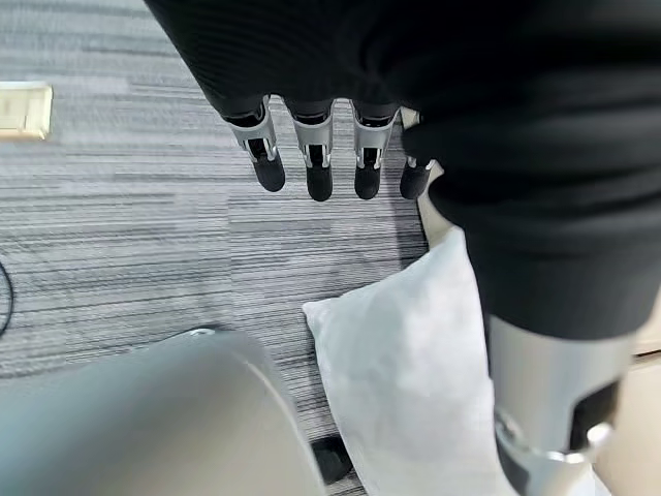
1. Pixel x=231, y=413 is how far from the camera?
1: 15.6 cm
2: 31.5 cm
1
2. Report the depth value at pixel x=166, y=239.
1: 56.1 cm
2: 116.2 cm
1
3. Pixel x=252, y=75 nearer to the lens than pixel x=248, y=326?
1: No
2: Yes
2
